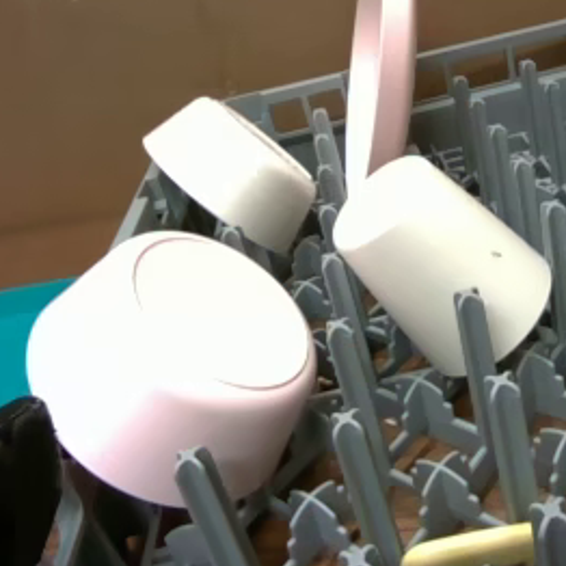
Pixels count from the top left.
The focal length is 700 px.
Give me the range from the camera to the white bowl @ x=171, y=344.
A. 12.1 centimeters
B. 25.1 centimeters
B
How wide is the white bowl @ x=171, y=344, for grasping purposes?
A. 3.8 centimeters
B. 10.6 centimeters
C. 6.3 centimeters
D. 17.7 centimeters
B
